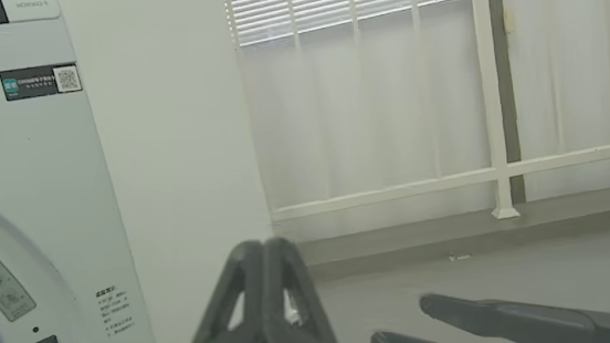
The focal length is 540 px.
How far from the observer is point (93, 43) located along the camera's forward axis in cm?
106.5

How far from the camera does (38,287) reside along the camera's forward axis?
1.541ft

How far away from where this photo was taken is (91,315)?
0.487 m

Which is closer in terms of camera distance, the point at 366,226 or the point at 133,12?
the point at 133,12

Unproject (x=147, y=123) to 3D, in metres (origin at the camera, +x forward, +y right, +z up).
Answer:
(1.146, -0.335, 0.101)

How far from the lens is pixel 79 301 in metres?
0.482

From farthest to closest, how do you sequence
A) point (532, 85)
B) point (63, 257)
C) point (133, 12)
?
point (532, 85), point (133, 12), point (63, 257)

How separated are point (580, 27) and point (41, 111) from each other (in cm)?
176.5

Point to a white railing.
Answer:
(491,34)

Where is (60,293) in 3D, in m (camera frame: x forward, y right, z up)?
(0.481, -0.226, -0.112)

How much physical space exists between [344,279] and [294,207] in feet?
1.502

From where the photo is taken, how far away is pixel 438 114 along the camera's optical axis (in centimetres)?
176.6

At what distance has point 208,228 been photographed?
126.8 cm

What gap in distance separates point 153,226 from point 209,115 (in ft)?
0.940

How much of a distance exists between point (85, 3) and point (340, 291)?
101.5 centimetres

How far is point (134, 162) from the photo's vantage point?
1.125 m

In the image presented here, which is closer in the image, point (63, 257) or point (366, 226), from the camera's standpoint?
point (63, 257)

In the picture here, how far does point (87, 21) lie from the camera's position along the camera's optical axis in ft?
3.472
